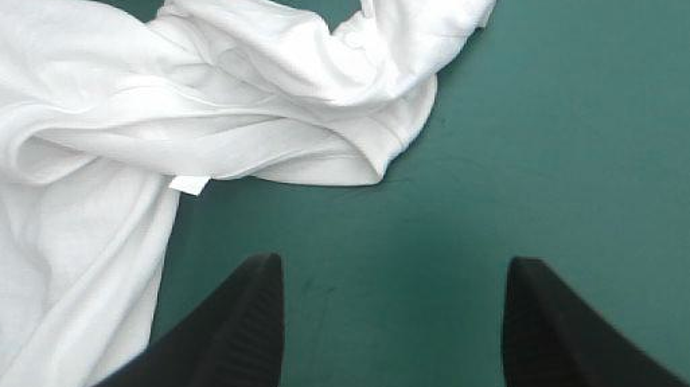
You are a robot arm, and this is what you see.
How close are the fingertips to the fabric at pixel <89, 105>, distance-wise in inches? No need to be exact. Just the number. 12
